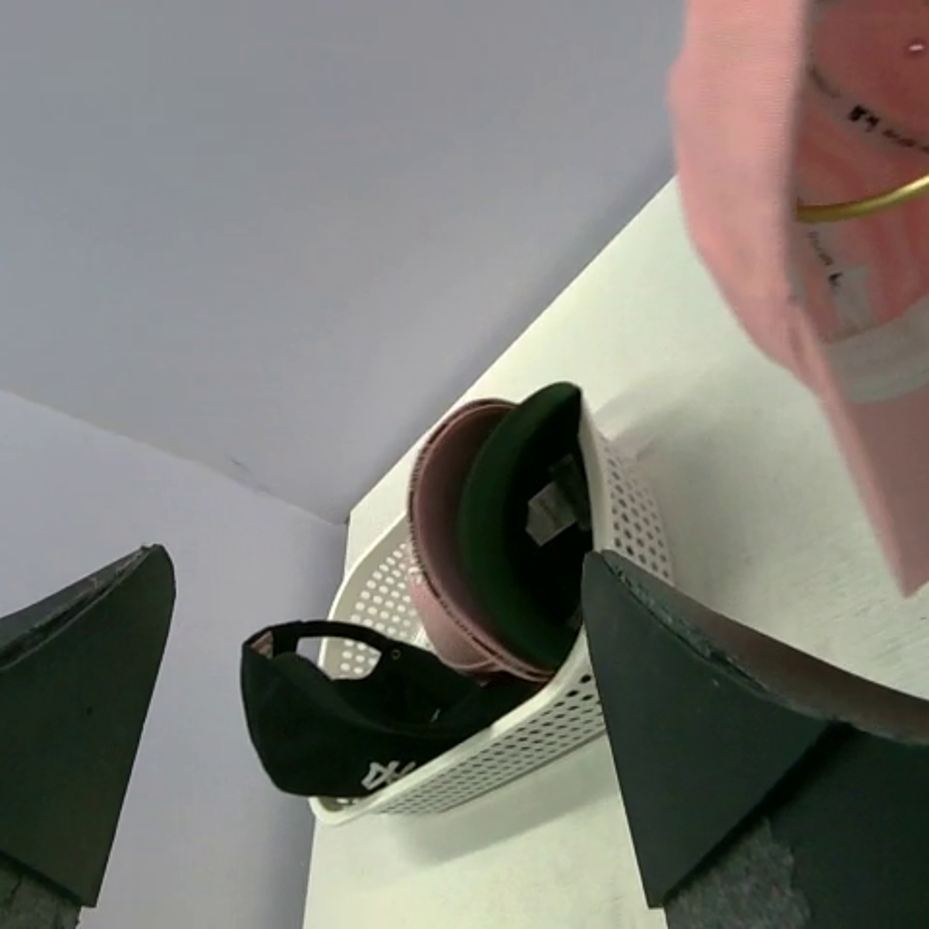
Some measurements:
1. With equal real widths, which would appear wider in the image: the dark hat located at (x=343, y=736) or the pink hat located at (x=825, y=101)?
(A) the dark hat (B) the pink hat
(B) the pink hat
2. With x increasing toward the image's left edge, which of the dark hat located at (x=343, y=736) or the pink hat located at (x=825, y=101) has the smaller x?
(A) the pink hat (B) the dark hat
(A) the pink hat
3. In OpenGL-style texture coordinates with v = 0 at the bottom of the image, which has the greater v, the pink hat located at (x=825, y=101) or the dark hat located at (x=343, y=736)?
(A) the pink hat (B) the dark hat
(A) the pink hat
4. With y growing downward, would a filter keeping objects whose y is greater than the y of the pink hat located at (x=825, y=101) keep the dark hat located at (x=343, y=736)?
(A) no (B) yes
(B) yes
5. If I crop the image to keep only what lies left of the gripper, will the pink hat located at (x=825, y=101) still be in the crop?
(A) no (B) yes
(A) no
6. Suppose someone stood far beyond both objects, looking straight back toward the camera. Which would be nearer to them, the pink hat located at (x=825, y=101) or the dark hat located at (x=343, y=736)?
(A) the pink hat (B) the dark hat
(B) the dark hat
